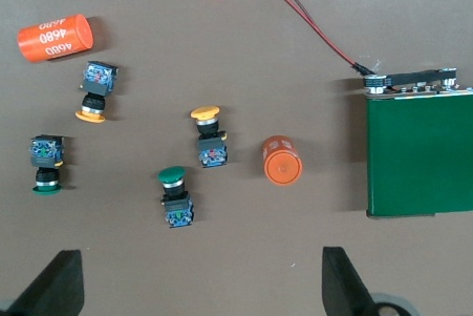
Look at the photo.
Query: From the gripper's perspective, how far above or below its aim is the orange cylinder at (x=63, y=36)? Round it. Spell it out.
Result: Up: twelve centimetres.
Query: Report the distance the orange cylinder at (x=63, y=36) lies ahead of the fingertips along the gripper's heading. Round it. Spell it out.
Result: Thirty-five centimetres.
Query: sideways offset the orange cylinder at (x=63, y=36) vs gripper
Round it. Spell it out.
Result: Left: twenty centimetres.
